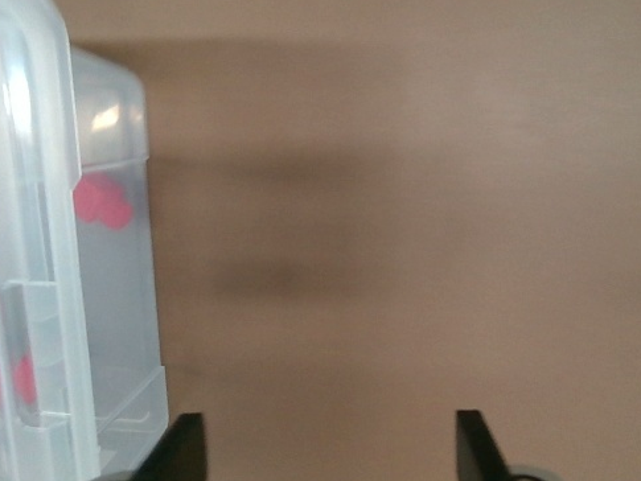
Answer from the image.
Question: Work out which of the point at x=489, y=457 and the point at x=389, y=146 is closer to the camera.
Answer: the point at x=489, y=457

Question: hey which is further back, the point at x=354, y=212 or the point at x=73, y=395
Answer: the point at x=354, y=212

Question: Which one's further back, the point at x=386, y=471 or the point at x=609, y=49?
Answer: the point at x=386, y=471

Question: How far away does the point at x=514, y=319 sit from the point where this was shot?
Answer: 41.1 centimetres

Question: What's the straight distance from the point at x=354, y=212 over to the point at x=73, y=395?
Answer: 23.5 centimetres

Question: What is the Euclidean distance between the point at x=386, y=471 and the point at x=514, y=319?
Answer: 18.4 centimetres

